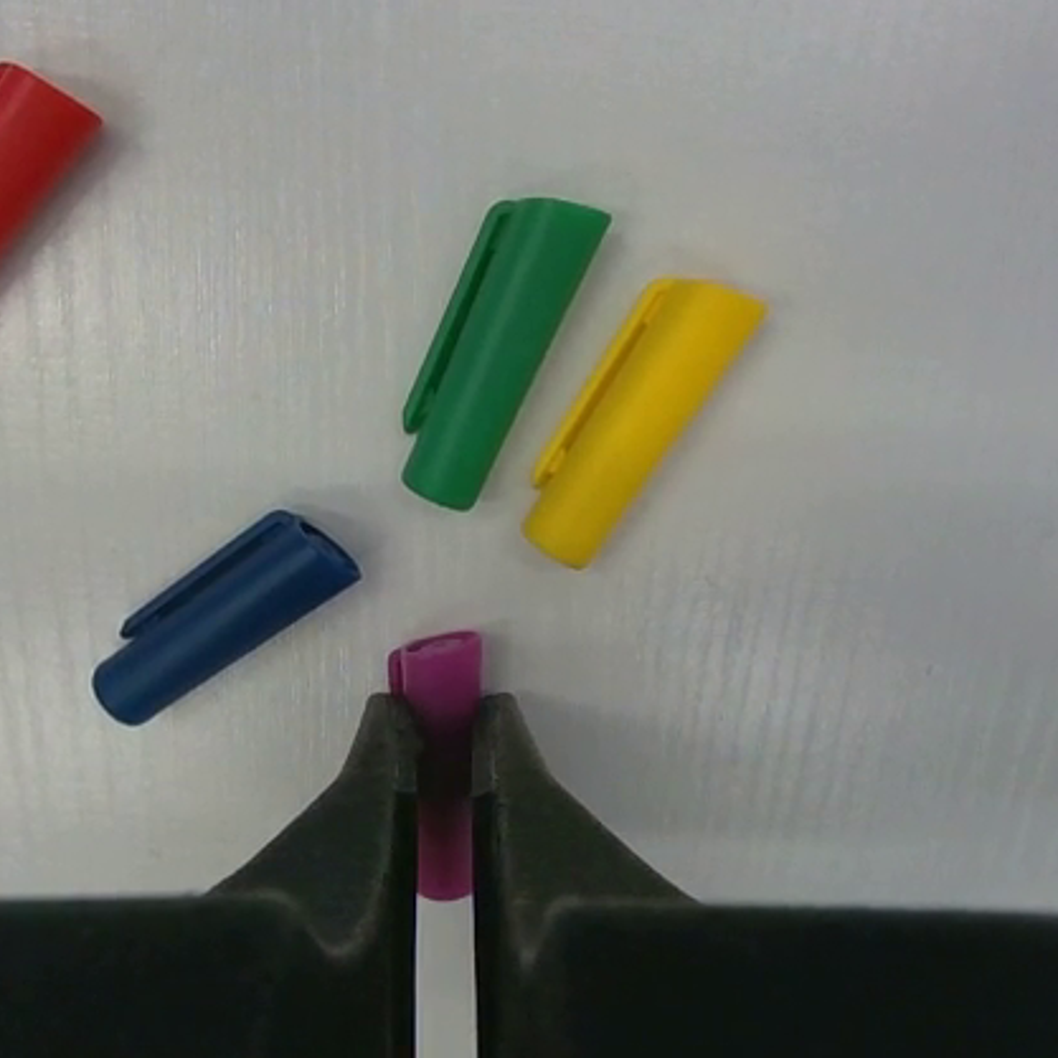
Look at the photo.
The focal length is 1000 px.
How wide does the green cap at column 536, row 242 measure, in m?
0.014 m

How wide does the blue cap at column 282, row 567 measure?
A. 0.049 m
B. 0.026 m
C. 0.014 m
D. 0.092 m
C. 0.014 m

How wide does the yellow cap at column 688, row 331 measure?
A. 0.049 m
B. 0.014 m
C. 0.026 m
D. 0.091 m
B. 0.014 m

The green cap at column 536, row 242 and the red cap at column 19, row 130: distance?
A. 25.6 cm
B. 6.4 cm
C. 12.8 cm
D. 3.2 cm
B. 6.4 cm

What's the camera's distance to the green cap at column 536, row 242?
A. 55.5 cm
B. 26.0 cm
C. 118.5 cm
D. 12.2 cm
D. 12.2 cm

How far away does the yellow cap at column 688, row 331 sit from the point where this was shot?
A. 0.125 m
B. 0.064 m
A. 0.125 m

